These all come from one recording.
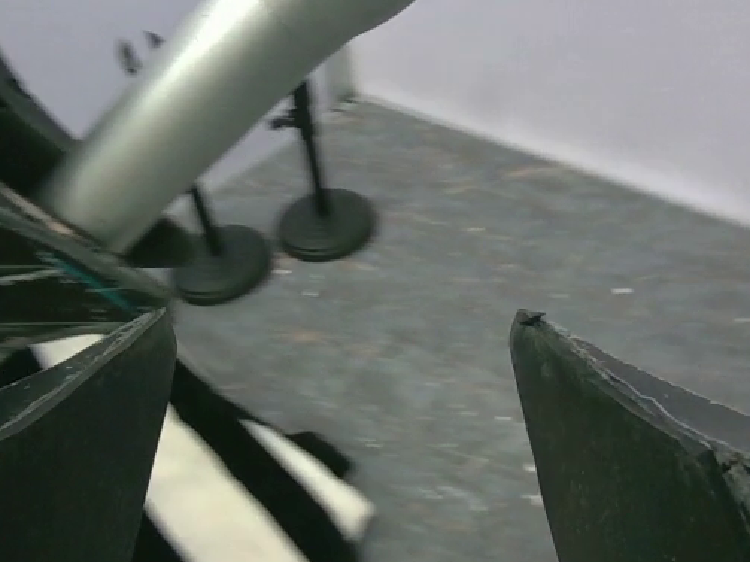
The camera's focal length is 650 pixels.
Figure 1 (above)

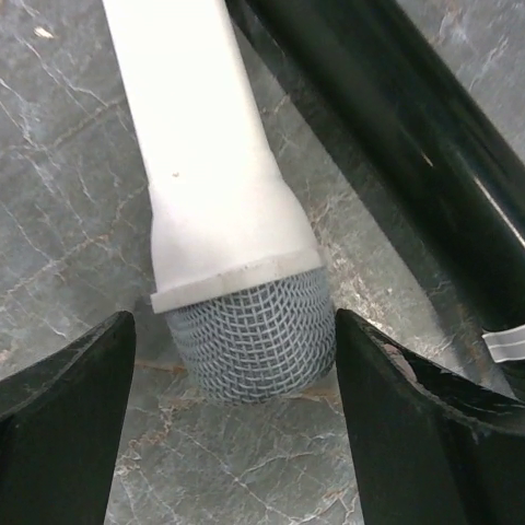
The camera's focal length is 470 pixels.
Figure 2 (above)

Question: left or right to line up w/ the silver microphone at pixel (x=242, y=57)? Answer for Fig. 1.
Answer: left

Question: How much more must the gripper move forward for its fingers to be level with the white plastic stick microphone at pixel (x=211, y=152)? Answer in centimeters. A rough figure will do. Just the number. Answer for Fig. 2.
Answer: 2

